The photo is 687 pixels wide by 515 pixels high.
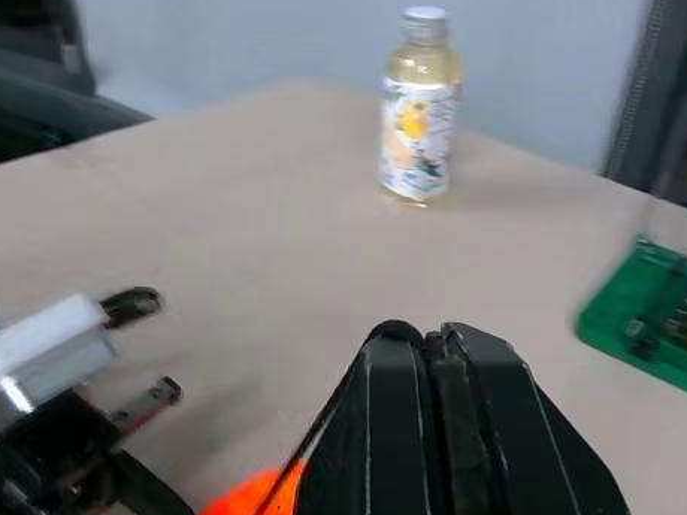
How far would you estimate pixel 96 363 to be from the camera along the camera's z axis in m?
0.232

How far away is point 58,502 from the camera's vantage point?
227 millimetres

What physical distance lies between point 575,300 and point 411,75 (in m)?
0.237

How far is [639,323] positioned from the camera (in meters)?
0.407

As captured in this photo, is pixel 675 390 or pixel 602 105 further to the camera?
pixel 602 105

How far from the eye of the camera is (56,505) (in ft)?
0.741

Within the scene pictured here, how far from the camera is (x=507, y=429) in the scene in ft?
0.209

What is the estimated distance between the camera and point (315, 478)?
0.064 metres

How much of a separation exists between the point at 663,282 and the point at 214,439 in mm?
350

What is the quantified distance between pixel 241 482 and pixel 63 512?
106mm

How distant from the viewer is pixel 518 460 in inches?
2.38

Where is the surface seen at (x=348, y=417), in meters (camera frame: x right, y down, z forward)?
(0.001, 0.019, 0.069)

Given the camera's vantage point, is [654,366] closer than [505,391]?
No

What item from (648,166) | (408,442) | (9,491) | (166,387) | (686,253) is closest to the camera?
(408,442)

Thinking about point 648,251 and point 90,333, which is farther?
point 648,251

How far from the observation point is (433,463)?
6.2 cm

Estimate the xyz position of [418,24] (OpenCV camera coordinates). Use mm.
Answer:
(65, -198, 510)

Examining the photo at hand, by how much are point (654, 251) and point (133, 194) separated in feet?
1.592

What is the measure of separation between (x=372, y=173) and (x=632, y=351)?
324 millimetres

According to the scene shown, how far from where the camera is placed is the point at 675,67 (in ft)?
2.260

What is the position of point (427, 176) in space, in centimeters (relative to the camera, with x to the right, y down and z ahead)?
(7.9, -7.4, 54.9)

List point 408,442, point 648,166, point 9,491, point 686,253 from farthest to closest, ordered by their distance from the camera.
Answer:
1. point 648,166
2. point 686,253
3. point 9,491
4. point 408,442

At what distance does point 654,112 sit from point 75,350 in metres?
0.715
